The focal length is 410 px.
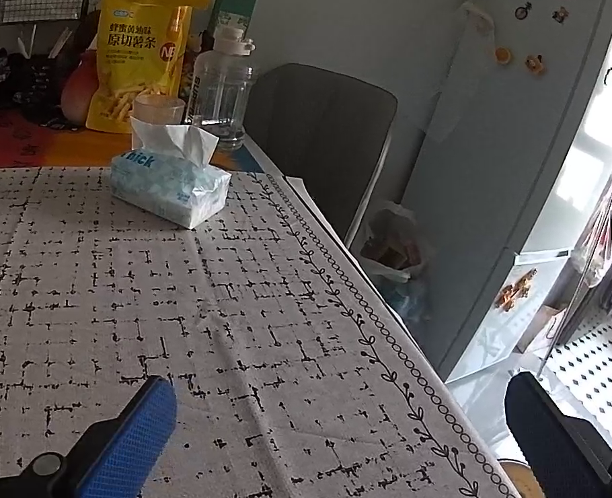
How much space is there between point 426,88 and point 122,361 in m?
1.317

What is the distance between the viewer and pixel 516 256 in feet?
3.678

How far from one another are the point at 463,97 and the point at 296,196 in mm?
885

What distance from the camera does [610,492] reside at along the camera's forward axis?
56 mm

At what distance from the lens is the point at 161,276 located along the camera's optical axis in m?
0.409

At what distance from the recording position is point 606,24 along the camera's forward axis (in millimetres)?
777

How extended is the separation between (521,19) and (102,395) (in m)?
1.357

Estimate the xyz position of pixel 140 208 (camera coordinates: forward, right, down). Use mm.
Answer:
(508, -217, -53)

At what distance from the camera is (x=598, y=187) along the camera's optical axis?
3.883ft

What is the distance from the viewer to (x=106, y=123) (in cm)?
70.4

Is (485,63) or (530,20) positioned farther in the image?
(485,63)

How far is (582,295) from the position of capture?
157.6cm

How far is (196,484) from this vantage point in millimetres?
233

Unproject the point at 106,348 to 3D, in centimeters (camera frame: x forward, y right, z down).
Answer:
(30.8, -16.7, 8.1)

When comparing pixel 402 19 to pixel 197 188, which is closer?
pixel 197 188

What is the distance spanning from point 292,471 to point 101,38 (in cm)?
75.7

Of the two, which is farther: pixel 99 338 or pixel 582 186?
pixel 582 186

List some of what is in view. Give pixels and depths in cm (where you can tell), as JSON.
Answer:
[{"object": "tablecloth", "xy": [83, 289], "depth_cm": 35.7}, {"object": "clear plastic jug", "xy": [221, 91]}]
